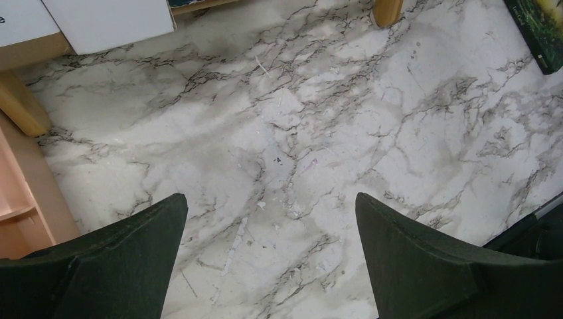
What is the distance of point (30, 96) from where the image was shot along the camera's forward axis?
211 millimetres

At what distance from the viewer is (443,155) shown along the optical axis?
354 millimetres

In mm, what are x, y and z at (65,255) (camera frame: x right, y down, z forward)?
(-54, 23, 70)

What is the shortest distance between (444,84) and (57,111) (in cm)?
40.6

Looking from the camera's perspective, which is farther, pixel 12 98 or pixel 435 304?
pixel 12 98

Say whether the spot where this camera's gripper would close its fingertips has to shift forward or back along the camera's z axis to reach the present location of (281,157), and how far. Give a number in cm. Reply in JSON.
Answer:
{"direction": "forward", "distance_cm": 13.8}

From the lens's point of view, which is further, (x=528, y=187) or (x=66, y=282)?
(x=528, y=187)

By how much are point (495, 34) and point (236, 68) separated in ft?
1.178

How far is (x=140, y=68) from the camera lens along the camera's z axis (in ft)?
0.810

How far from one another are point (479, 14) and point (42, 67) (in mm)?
489

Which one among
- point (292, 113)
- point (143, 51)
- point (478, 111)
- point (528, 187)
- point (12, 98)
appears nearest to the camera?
point (12, 98)

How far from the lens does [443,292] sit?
0.070 metres

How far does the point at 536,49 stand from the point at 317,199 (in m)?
0.389

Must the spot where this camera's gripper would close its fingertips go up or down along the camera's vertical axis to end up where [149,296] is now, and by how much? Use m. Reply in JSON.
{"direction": "down", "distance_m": 0.031}

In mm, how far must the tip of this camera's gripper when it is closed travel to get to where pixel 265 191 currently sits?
134

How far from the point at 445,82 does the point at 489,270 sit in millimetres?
362

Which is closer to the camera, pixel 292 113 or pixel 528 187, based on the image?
pixel 292 113

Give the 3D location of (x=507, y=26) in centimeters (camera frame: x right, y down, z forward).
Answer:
(30.7, -18.8, 39.1)

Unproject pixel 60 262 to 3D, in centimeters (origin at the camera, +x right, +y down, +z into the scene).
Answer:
(-5.0, 2.2, 6.4)

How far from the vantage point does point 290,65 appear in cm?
29.0

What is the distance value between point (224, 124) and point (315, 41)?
130 mm

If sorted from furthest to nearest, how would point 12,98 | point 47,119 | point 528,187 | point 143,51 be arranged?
point 528,187, point 143,51, point 47,119, point 12,98

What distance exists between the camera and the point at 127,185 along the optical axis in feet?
0.798

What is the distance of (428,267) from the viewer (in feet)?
0.251

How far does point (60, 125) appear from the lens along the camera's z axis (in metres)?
0.228

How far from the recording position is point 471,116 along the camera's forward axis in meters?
0.369

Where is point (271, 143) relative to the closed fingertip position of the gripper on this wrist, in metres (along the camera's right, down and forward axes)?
(-0.005, -0.038, 0.135)
